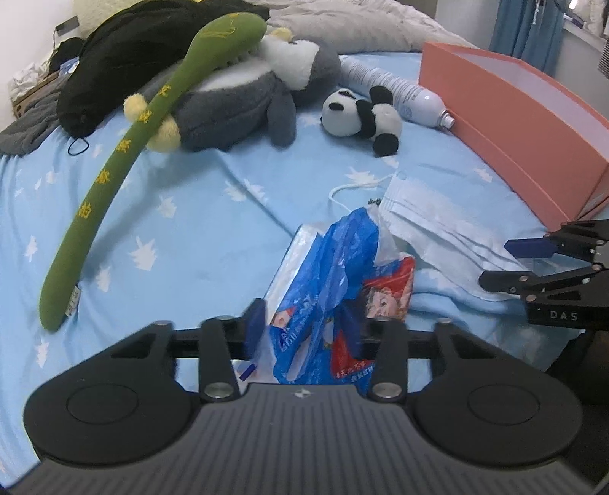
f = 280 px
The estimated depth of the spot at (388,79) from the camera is fifteen inches.
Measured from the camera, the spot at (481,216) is ten inches away.
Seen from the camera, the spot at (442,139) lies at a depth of fourteen inches.
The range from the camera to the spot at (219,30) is eleven inches.
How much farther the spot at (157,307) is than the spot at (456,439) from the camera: six inches.
